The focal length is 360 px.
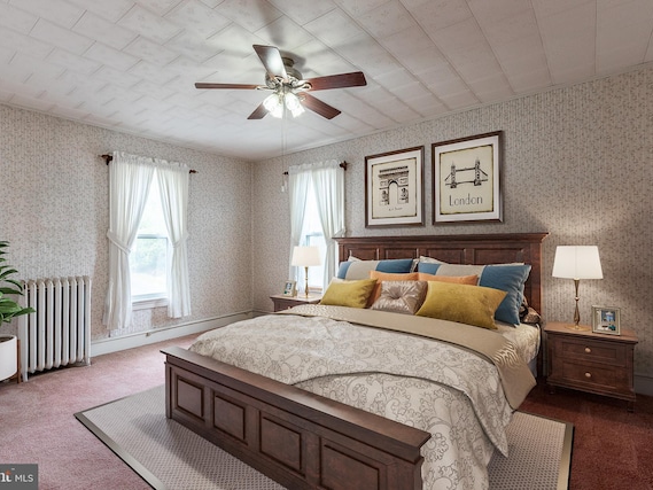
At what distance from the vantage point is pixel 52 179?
153 inches

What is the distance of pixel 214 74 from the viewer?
2979 millimetres

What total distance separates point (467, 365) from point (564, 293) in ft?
6.73

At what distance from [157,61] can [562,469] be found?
382 centimetres

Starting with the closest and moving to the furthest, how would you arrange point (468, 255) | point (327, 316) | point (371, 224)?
point (327, 316) < point (468, 255) < point (371, 224)

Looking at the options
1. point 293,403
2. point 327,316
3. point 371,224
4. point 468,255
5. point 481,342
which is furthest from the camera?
point 371,224

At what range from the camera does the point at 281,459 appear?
192 cm

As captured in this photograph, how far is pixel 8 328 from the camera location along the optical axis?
3.60 m

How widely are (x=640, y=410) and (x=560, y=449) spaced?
3.44 feet

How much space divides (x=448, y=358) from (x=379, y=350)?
1.21 feet

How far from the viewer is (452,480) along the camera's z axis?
56.0 inches

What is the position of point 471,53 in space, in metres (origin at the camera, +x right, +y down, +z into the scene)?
(1.07, -1.42, 2.70)

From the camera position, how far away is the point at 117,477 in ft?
6.69

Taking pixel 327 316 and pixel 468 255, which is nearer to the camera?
pixel 327 316

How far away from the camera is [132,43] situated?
2.53 m

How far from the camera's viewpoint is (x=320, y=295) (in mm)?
4781

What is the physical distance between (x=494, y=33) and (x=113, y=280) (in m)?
4.50

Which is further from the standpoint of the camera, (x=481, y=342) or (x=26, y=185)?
(x=26, y=185)

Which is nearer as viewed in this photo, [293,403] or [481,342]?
[293,403]

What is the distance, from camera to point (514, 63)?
9.42 ft

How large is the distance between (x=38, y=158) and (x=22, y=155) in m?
0.13

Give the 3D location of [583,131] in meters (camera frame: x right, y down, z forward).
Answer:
(2.28, -1.01, 3.24)

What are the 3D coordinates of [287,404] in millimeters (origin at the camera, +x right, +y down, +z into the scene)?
(-198, 808, 1847)
